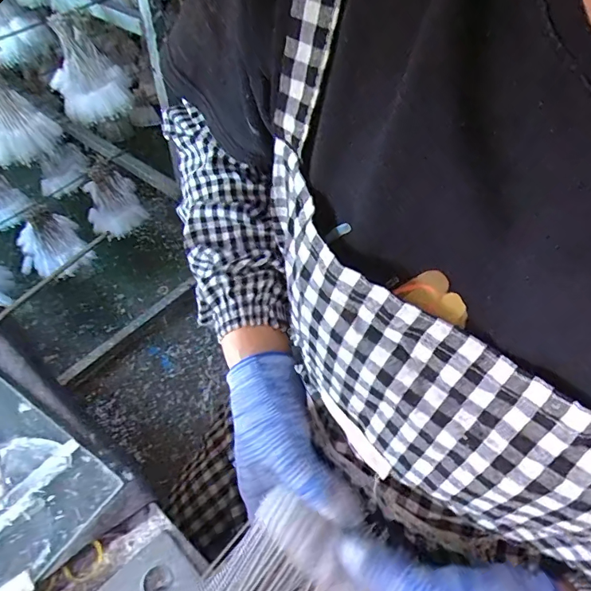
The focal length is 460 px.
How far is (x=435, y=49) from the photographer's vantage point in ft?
0.56

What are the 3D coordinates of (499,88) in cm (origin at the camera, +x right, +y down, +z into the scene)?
(7.3, -7.5, 16.5)

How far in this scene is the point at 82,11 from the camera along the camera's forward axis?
2.895ft

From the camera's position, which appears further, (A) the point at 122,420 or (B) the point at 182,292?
(B) the point at 182,292

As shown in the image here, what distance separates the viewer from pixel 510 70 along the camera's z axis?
16.1 cm

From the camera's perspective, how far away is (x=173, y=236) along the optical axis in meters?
1.57

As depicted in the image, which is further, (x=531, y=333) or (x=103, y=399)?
(x=103, y=399)

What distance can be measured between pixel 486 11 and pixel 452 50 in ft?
0.05

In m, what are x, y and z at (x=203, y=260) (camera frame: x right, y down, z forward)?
(-0.074, -0.029, 0.369)

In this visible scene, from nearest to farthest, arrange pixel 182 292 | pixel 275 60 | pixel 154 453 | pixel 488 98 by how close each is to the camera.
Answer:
pixel 488 98
pixel 275 60
pixel 154 453
pixel 182 292

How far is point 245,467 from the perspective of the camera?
327 millimetres

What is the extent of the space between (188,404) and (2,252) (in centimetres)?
76.3

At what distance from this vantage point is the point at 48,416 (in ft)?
1.30

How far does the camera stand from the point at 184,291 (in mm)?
1331

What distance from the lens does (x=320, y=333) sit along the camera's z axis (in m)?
0.25

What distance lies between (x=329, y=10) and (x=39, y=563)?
39.3 centimetres

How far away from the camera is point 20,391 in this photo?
416 millimetres

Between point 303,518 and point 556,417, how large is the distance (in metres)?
0.19

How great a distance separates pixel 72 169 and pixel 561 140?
142.2 centimetres

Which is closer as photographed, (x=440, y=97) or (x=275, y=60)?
(x=440, y=97)

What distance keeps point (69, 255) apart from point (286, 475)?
3.668 feet

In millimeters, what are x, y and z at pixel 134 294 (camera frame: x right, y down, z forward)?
(-494, -4, 1406)

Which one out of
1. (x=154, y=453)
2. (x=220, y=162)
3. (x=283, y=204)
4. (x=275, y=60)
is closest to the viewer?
(x=275, y=60)
